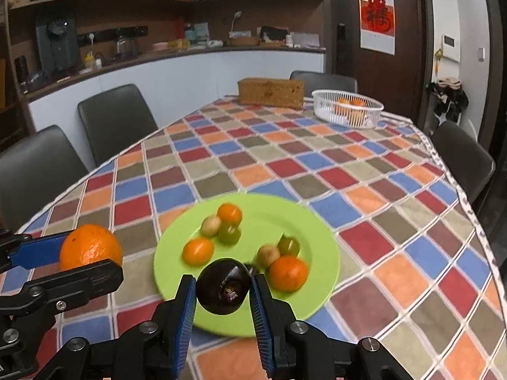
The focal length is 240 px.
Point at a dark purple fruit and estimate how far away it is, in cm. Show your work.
Position in the image: (223, 286)
Endpoints: (209, 312), (235, 260)
Apparent size = √((235 - 209)² + (312 - 260)²) = 58 px
Actual size ≈ 2.9 cm
Depth = focal length · actual size / apparent size = 240 · 2.9 / 58 = 12.0 cm
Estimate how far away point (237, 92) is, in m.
1.87
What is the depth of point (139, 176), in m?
0.49
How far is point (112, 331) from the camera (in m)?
0.23
